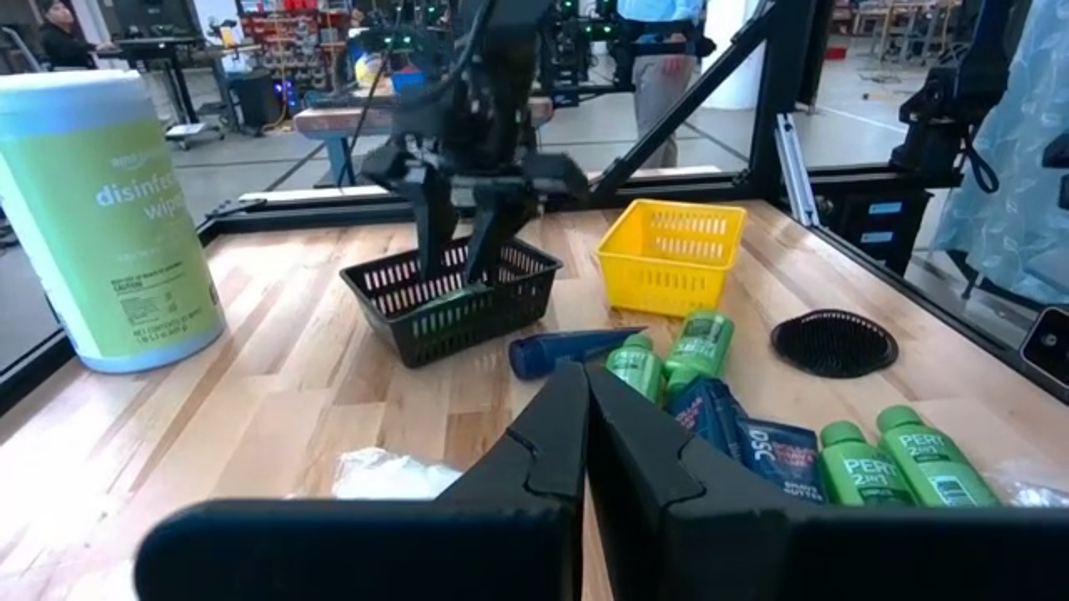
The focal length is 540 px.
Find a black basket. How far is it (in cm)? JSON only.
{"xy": [428, 333], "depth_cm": 40.1}
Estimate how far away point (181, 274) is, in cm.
42.0
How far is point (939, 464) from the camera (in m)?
0.273
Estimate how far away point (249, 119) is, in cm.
479.2
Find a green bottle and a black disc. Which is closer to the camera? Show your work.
Green bottle: at (947, 484), depth ≈ 26.3 cm
Black disc: at (832, 343), depth ≈ 41.3 cm
Compare the depths: 26.3 < 41.3
Closer: green bottle
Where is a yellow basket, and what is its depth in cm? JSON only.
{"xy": [670, 242], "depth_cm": 56.7}
